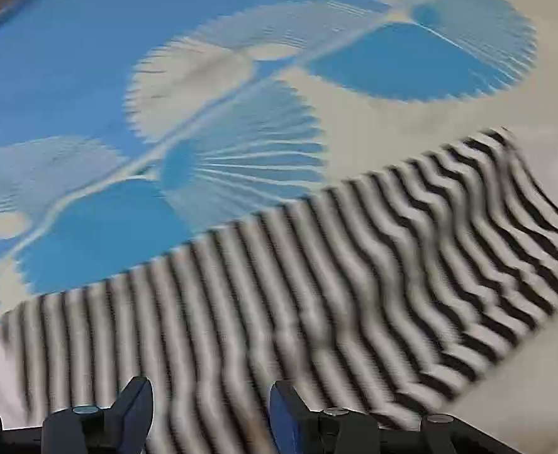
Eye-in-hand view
1. Find the distance between point (429, 203) and the camera. Give it in centimetres.
26.5cm
2. Tell me the distance from the camera to point (541, 204). Give it in centimetres.
26.9cm
3. Of point (442, 213) and point (511, 392), which sits deeper in the scene?
point (442, 213)
4. From the camera's viewpoint, is point (168, 162) closer in than point (446, 295)? Return a boolean.
false
